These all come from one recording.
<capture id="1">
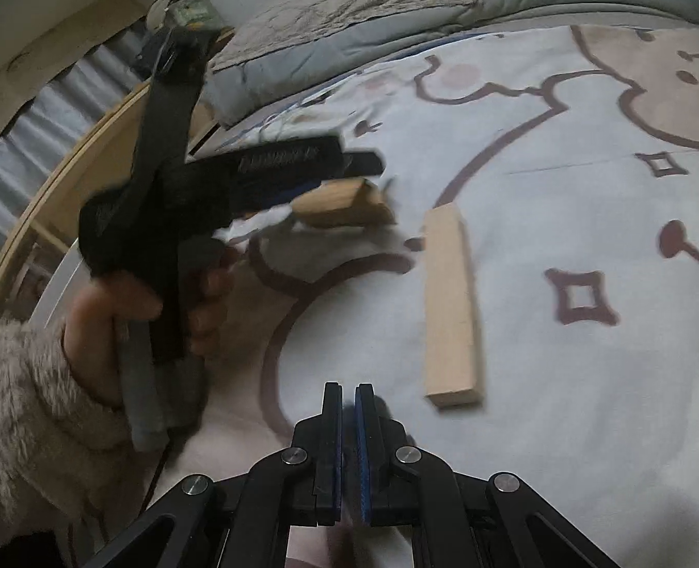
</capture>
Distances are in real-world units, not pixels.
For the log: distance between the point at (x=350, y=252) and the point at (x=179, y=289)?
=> 9.1cm
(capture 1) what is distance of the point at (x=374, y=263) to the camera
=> 15.9cm
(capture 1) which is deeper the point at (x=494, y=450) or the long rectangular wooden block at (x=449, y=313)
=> the long rectangular wooden block at (x=449, y=313)
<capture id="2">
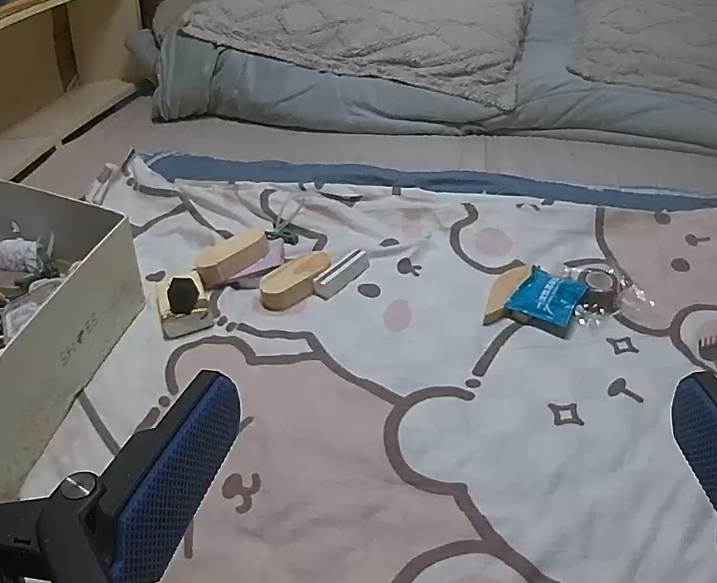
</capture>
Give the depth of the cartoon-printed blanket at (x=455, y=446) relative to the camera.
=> 38.7cm
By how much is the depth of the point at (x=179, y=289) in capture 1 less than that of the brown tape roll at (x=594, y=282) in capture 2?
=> 36.1cm
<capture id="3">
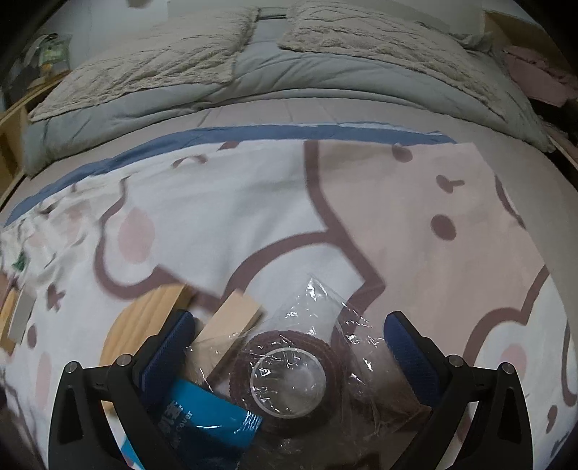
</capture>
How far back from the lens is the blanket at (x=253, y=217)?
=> 14.4cm
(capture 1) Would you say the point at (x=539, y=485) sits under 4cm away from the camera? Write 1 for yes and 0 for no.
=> 0
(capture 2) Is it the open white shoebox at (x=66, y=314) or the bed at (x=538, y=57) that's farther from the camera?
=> the bed
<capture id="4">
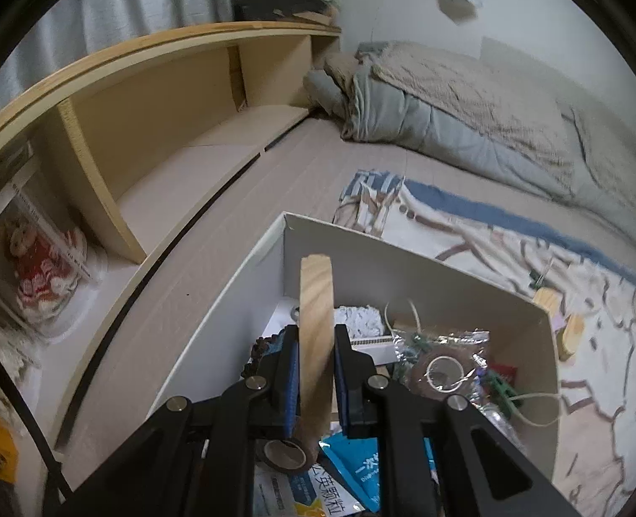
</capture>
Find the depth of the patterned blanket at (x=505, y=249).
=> 34.0cm
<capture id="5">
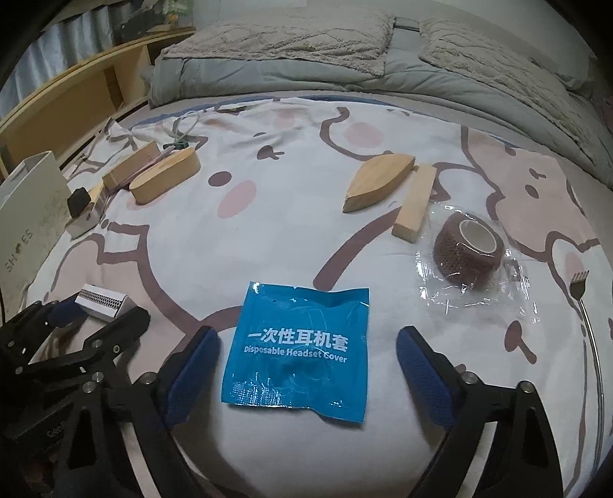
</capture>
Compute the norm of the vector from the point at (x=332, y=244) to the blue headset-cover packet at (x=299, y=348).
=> 7.4cm
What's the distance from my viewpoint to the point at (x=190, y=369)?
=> 7.9cm
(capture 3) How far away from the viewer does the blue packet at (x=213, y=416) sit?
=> 6.6cm
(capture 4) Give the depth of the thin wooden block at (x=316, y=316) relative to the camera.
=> 11.1cm
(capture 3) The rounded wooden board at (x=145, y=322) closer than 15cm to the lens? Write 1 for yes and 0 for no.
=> 1
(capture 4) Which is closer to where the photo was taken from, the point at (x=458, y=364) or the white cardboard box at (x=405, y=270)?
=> the point at (x=458, y=364)
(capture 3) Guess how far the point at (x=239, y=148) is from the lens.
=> 15.9cm
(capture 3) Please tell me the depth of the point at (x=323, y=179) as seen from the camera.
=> 16.3cm
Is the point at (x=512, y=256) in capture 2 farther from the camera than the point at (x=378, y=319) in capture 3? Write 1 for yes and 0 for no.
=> 1
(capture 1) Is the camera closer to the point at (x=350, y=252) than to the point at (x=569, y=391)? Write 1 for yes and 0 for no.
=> 0
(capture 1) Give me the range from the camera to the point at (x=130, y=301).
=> 11.7cm
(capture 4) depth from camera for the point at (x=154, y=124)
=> 46.4cm
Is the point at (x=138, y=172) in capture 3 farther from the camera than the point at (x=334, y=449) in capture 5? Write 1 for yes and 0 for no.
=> 1
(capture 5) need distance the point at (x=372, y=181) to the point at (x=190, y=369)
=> 16.9cm
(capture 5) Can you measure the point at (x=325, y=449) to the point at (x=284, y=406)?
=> 2.7cm
